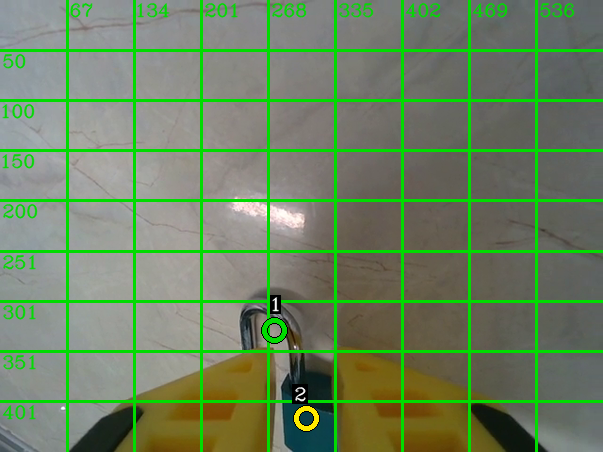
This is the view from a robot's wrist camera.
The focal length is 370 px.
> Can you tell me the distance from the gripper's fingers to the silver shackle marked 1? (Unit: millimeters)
15
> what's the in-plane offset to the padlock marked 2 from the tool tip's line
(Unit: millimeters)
1 right, 15 down
